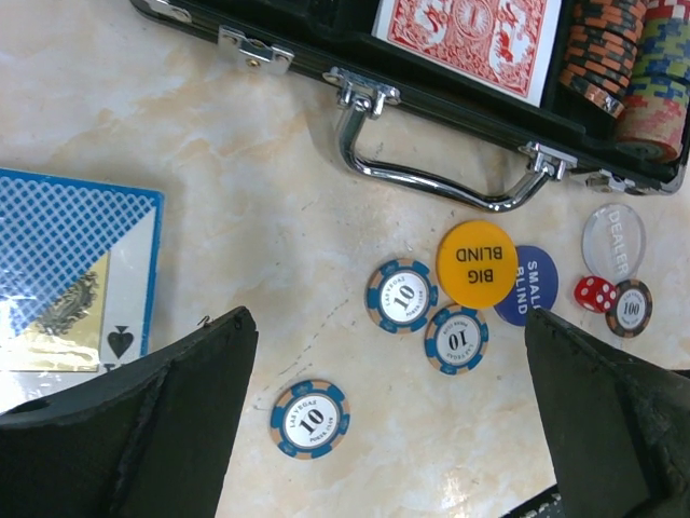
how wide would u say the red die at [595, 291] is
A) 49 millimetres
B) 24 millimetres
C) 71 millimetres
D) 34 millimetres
B
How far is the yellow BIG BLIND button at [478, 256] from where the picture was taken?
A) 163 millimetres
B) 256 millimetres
B
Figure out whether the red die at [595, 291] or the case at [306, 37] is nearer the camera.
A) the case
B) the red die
A
